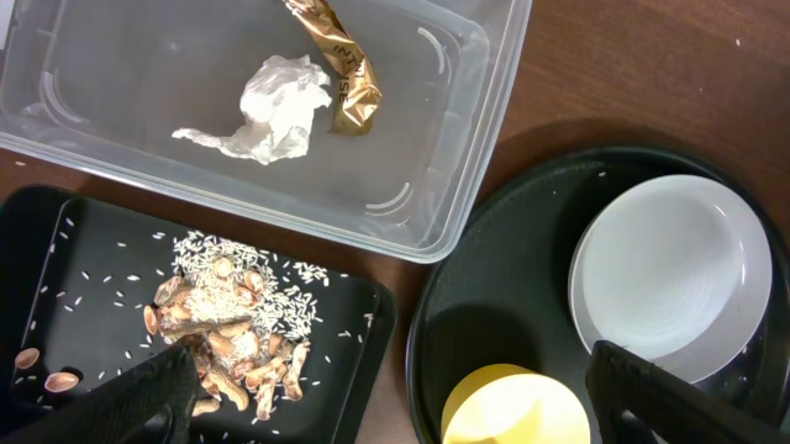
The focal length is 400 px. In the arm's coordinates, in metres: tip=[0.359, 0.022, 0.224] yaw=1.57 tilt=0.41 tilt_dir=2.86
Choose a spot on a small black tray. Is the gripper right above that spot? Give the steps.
Small black tray: at (83, 338)
Going straight down, the gripper lands at: (360, 246)
Gap right in the image ~ -0.213 m
Gap up in the image ~ -0.071 m
Image right, in the arm's axes = (cos(yaw), sin(yaw)) = (cos(1.57), sin(1.57)) = (0.001, 1.000)
Image up, in the arm's axes = (-sin(yaw), cos(yaw)) = (-1.000, 0.001)
Move = gap right * image right + gap up * image up = -0.213 * (0.001, 1.000) + (-0.071) * (-1.000, 0.001) = (0.071, -0.213) m
Target = tip + move = (0.359, 0.022) + (0.071, -0.213) = (0.430, -0.191) m
Length of the move = sqrt(0.071**2 + (-0.213)**2) = 0.225 m
Lined up (within 0.02 m)? 0.225 >= 0.02, so no
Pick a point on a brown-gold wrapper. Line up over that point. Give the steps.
Brown-gold wrapper: at (354, 109)
Going straight down, the gripper lands at: (360, 246)
Gap right in the image ~ -0.005 m
Gap up in the image ~ 0.103 m
Image right, in the arm's axes = (cos(yaw), sin(yaw)) = (cos(1.57), sin(1.57)) = (0.001, 1.000)
Image up, in the arm's axes = (-sin(yaw), cos(yaw)) = (-1.000, 0.001)
Move = gap right * image right + gap up * image up = -0.005 * (0.001, 1.000) + 0.103 * (-1.000, 0.001) = (-0.103, -0.005) m
Target = tip + move = (0.359, 0.022) + (-0.103, -0.005) = (0.256, 0.017) m
Length of the move = sqrt((-0.103)**2 + (-0.005)**2) = 0.103 m
Lined up to begin with (within 0.02 m)? 0.103 >= 0.02, so no
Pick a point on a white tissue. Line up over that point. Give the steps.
White tissue: at (284, 94)
Going straight down, the gripper lands at: (360, 246)
Gap right in the image ~ -0.051 m
Gap up in the image ~ 0.106 m
Image right, in the arm's axes = (cos(yaw), sin(yaw)) = (cos(1.57), sin(1.57)) = (0.001, 1.000)
Image up, in the arm's axes = (-sin(yaw), cos(yaw)) = (-1.000, 0.001)
Move = gap right * image right + gap up * image up = -0.051 * (0.001, 1.000) + 0.106 * (-1.000, 0.001) = (-0.106, -0.051) m
Target = tip + move = (0.359, 0.022) + (-0.106, -0.051) = (0.253, -0.029) m
Length of the move = sqrt((-0.106)**2 + (-0.051)**2) = 0.118 m
Lined up to begin with (within 0.02 m)? 0.118 >= 0.02, so no
